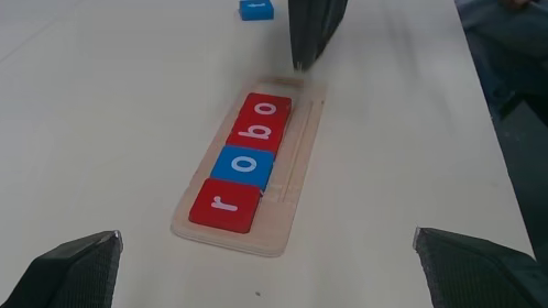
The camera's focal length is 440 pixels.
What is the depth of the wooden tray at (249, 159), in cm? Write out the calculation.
True size ≈ 6.5 cm
Endpoints: (207, 148), (304, 175)
Apparent size = sqrt((304 - 207)^2 + (175 - 148)^2) = 101 px
Depth = focal length * true size / apparent size = 440 * 6.5 / 101 = 28.3 cm
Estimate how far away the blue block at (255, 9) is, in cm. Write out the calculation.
True size ≈ 3.3 cm
Endpoints: (239, 9), (273, 9)
Apparent size = 273 - 239 = 34 px
Depth = focal length * true size / apparent size = 440 * 3.3 / 34 = 42.7 cm
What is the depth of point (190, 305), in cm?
20.2
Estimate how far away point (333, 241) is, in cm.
22.8
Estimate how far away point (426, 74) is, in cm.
35.5
